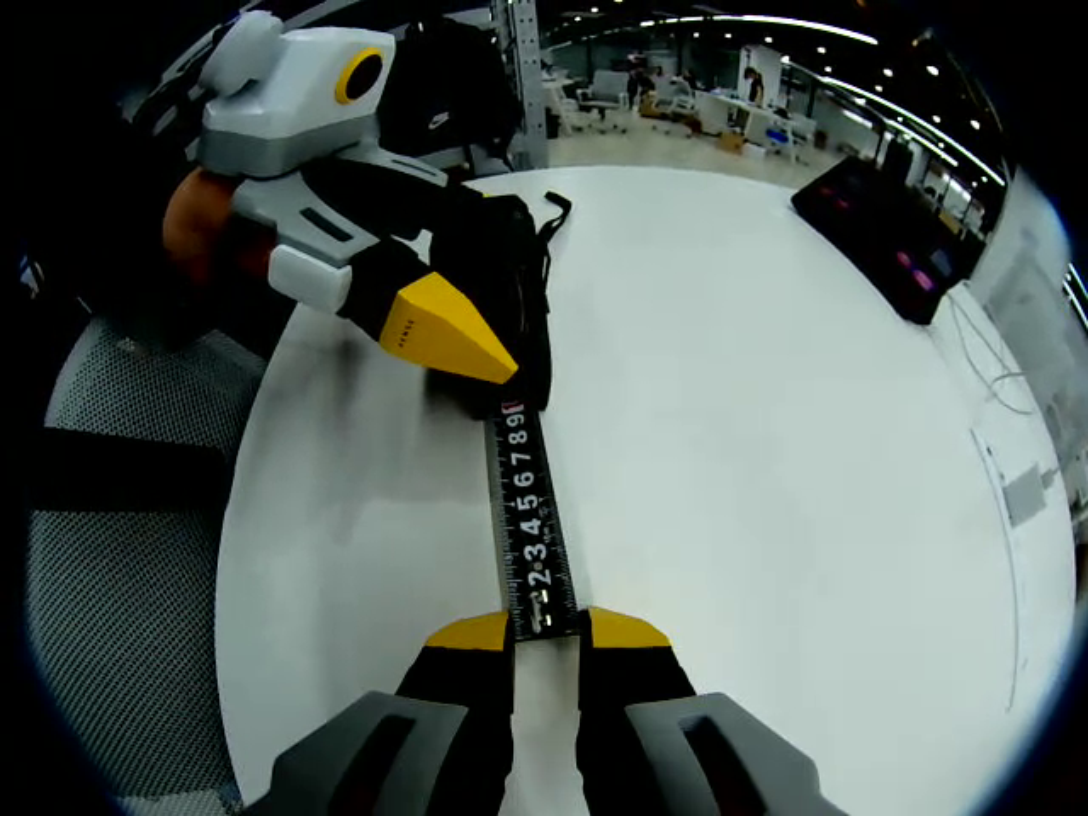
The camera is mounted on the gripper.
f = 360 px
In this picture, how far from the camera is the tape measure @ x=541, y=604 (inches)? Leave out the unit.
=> 4.2
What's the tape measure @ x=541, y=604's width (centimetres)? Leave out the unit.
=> 2.2
